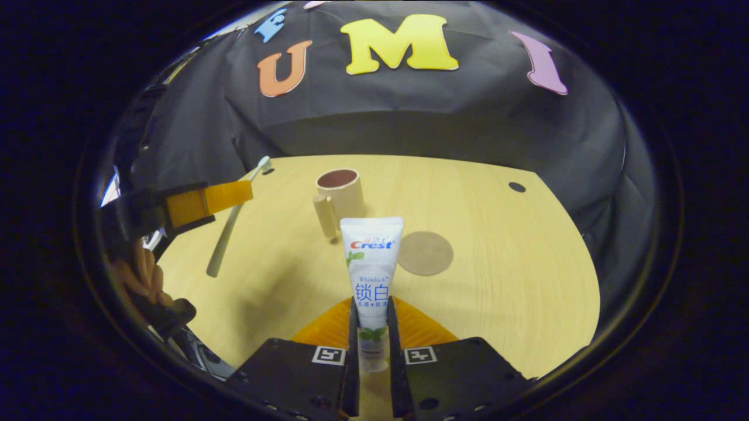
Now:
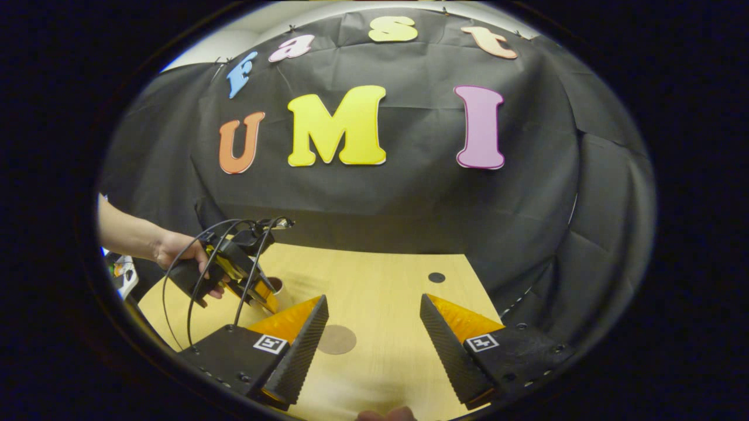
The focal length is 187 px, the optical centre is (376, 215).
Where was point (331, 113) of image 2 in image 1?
[392, 31]
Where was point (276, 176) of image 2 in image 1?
[332, 86]
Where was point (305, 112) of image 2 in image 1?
[362, 32]
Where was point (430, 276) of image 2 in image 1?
[511, 185]
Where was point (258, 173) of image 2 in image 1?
[310, 87]
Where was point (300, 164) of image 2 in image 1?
[361, 71]
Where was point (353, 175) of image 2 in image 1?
[424, 78]
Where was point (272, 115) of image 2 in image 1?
[321, 40]
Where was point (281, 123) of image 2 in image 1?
[333, 43]
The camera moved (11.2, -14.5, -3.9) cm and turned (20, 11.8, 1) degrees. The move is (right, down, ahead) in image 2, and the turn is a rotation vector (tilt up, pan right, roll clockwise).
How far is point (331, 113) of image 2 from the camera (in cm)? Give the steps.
In image 1: (392, 31)
Lens distortion: too large to triangulate
Estimated depth ≈ 53.9 cm
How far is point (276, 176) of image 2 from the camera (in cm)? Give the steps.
In image 1: (332, 86)
Lens distortion: too large to triangulate
Estimated depth ≈ 62.2 cm
